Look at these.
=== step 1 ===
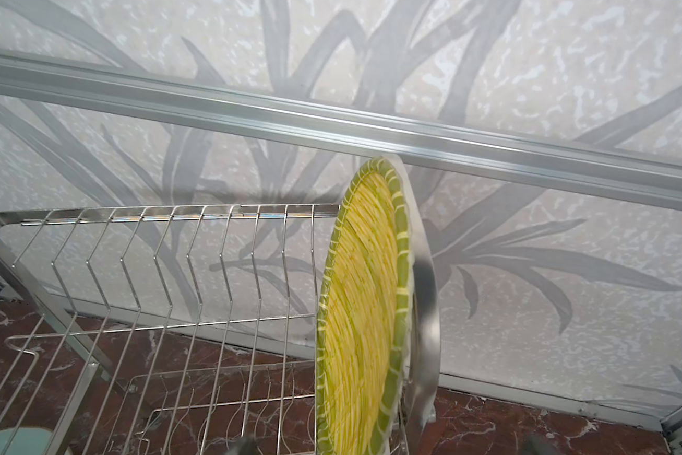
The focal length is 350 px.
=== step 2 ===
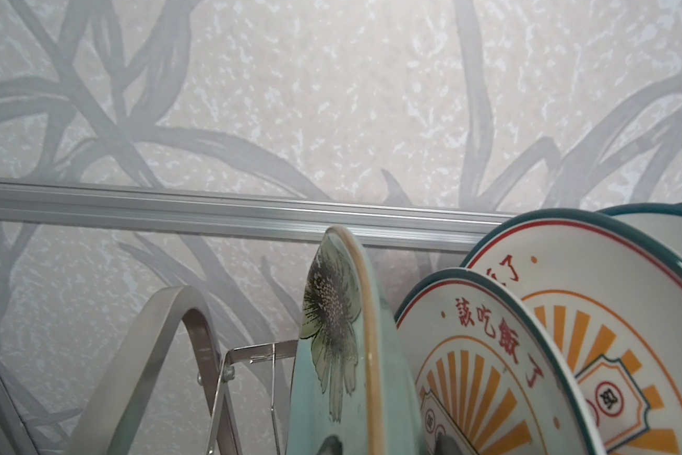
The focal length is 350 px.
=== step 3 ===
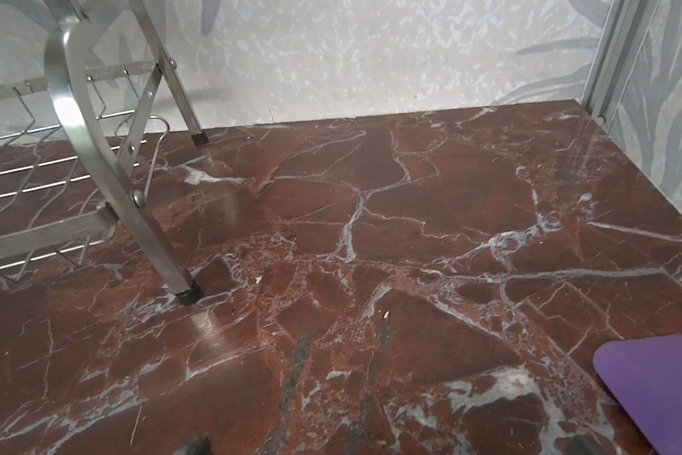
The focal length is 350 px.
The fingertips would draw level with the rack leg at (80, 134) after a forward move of 4.9 inches.
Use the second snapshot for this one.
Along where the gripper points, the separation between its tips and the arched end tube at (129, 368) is 1.3 inches.
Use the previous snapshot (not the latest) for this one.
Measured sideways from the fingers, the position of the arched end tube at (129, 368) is 3.5 inches to the left.
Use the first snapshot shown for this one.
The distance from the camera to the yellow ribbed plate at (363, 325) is 9.4 inches.
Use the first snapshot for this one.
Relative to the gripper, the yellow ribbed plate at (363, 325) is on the left.
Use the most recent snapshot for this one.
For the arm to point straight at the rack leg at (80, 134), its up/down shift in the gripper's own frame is 2.2 inches up.
